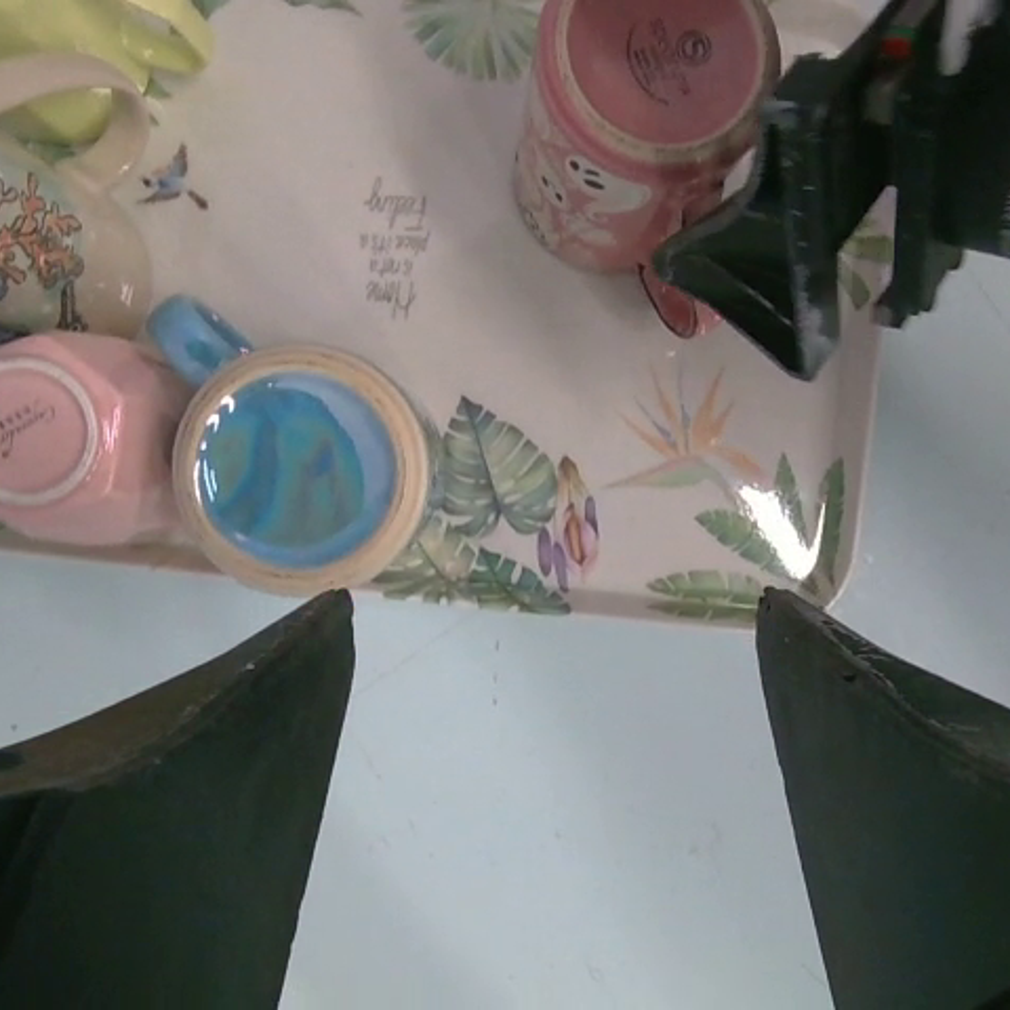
### If this image were projected onto a thin translucent screen, which side of the yellow mug near [144, 36] would the blue mug near [301, 451] seem to be on, left or right, to someone standing beside the projector?
A) right
B) left
A

### If this image had been mistakenly mirrored left-to-right, on which side of the blue mug near [301, 451] would the yellow mug near [144, 36] appear, left or right?
A) left
B) right
B

### A graduated filter darkens the photo progressively toward its top edge. Which of the yellow mug near [144, 36] or the blue mug near [301, 451] gets darkened more?
A) the blue mug
B) the yellow mug
B

### Which way should a virtual pan shift the view, left or right, so that the tray near [657, 474] drifts toward the edge?
A) right
B) left
B

